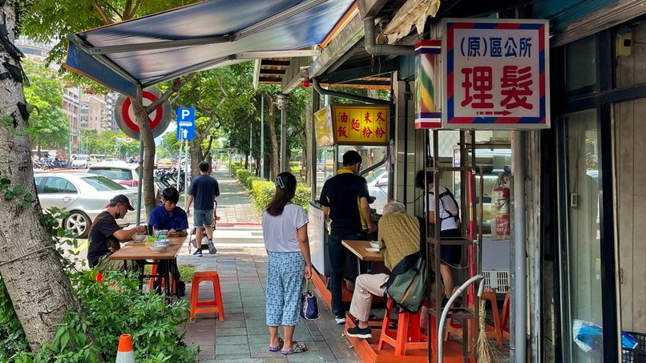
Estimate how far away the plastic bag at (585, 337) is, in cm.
399.0
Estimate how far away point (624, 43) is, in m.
3.608
